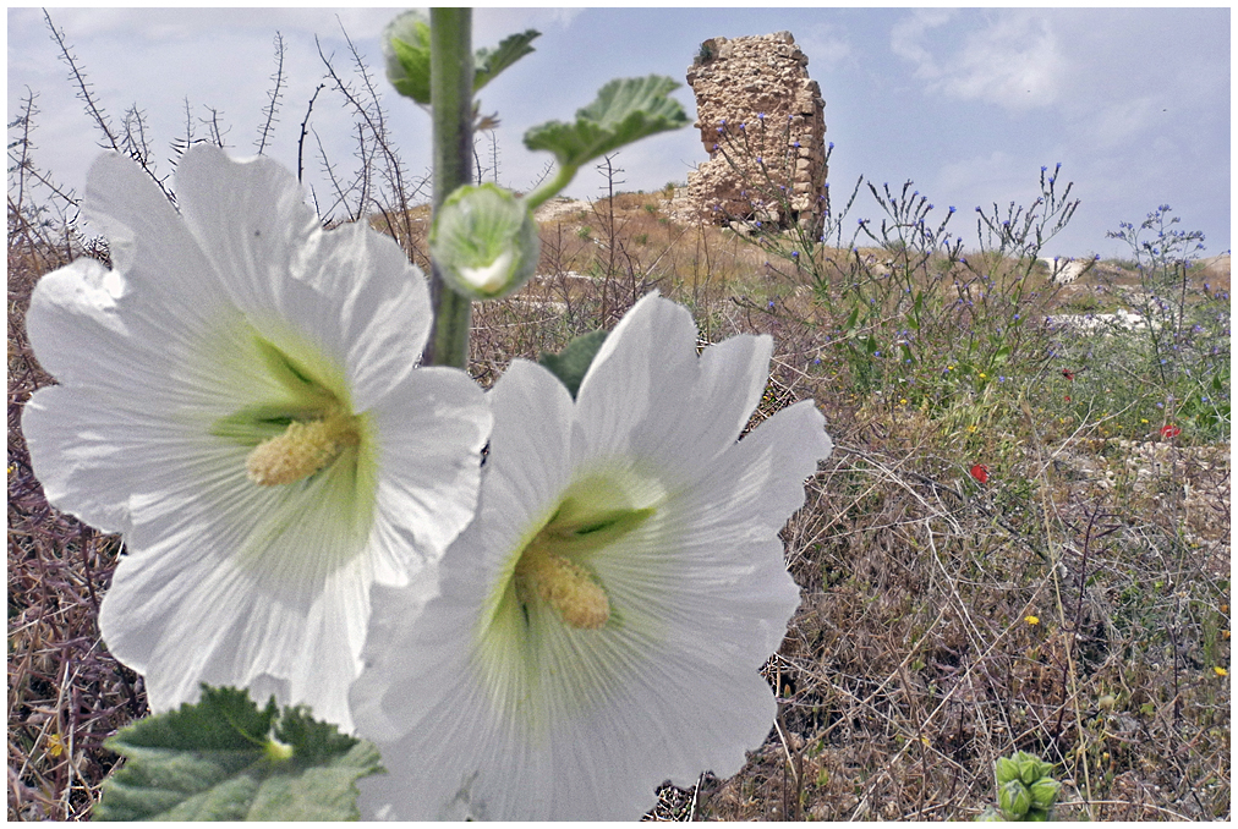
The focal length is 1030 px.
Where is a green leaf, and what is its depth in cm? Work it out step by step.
Pixel: (611, 120)
Endpoints: (530, 148), (679, 84)
Size in pixels = √((679 − 530)² + (148 − 84)²) = 162 px
True size ≈ 2.8 cm
Distance from the camera = focal length × true size ÷ size in pixels = 1030 × 2.8 ÷ 162 = 17.8 cm
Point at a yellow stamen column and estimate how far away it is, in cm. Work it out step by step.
Pixel: (301, 449)
Endpoints: (246, 475), (355, 424)
Size in pixels = √((355 − 246)² + (475 − 424)²) = 120 px
True size ≈ 2.3 cm
Distance from the camera = focal length × true size ÷ size in pixels = 1030 × 2.3 ÷ 120 = 19.7 cm
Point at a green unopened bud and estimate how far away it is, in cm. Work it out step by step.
Pixel: (485, 241)
Endpoints: (470, 185), (498, 297)
Size in pixels = √((498 − 470)² + (297 − 185)²) = 115 px
True size ≈ 1.9 cm
Distance from the camera = focal length × true size ÷ size in pixels = 1030 × 1.9 ÷ 115 = 17.0 cm
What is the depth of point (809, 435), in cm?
21.1
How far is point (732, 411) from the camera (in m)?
0.203
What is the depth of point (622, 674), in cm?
21.6
